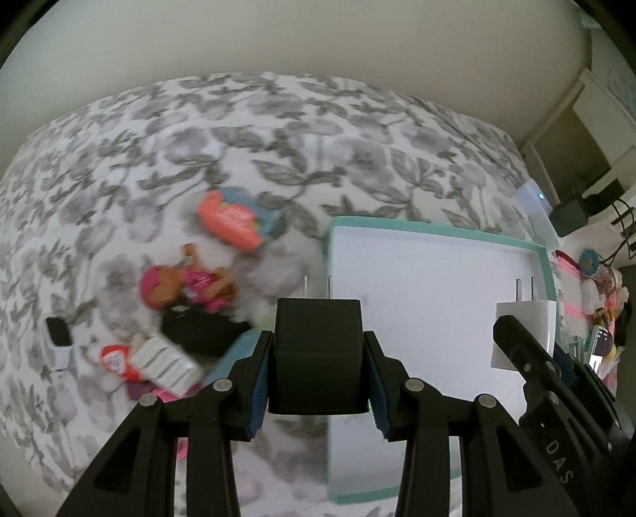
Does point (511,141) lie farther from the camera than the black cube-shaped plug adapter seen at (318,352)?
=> yes
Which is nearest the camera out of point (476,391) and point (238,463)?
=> Should be point (238,463).
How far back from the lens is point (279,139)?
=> 255 mm from the camera.
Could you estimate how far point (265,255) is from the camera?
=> Roughly 216 mm from the viewpoint.
